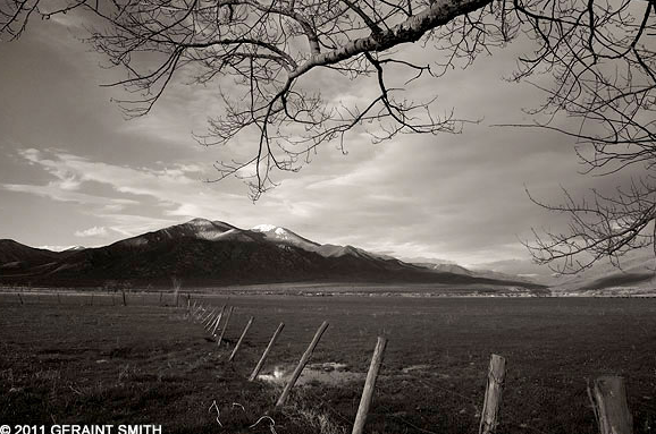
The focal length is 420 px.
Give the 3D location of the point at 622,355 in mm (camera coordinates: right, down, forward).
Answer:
(14672, 6900, 20762)

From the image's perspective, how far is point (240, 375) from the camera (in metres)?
14.1

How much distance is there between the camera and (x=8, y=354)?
1703cm

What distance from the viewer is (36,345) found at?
2016 centimetres

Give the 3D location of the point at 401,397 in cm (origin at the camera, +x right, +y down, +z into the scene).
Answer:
(214, 526, 1221)

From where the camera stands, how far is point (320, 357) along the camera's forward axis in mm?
19493

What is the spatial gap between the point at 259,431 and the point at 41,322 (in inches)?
1194

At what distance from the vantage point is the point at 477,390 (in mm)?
13463

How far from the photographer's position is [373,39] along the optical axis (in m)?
4.11

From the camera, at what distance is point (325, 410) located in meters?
10.2

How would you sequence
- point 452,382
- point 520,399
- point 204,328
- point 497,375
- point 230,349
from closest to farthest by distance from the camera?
point 497,375, point 520,399, point 452,382, point 230,349, point 204,328

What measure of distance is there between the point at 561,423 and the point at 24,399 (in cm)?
1303

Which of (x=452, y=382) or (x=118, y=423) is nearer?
(x=118, y=423)

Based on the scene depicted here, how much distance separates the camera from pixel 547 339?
27385mm

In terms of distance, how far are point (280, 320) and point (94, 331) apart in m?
17.3

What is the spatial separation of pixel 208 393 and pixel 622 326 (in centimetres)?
3705

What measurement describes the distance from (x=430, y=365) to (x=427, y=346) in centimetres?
598

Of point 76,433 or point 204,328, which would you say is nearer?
point 76,433

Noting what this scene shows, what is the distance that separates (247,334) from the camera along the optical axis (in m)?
27.0

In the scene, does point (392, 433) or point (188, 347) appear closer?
point (392, 433)

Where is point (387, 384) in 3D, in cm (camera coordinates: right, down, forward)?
(198, 556, 1388)

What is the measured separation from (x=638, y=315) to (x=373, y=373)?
5642cm

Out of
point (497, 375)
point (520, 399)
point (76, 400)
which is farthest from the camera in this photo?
point (520, 399)
